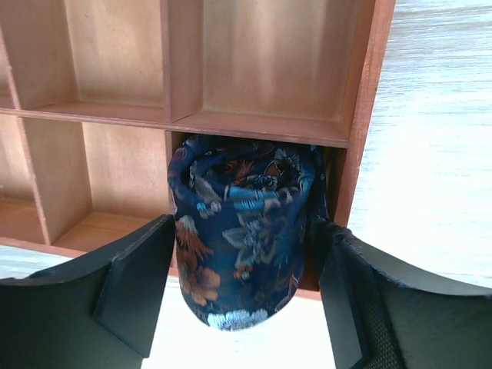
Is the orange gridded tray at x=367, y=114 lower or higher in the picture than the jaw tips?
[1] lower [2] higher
2

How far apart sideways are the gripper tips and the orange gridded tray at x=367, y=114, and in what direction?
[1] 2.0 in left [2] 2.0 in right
2

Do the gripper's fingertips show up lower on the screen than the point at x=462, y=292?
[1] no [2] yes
1

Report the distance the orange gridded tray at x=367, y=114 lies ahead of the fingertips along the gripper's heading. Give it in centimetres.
1.9 cm.

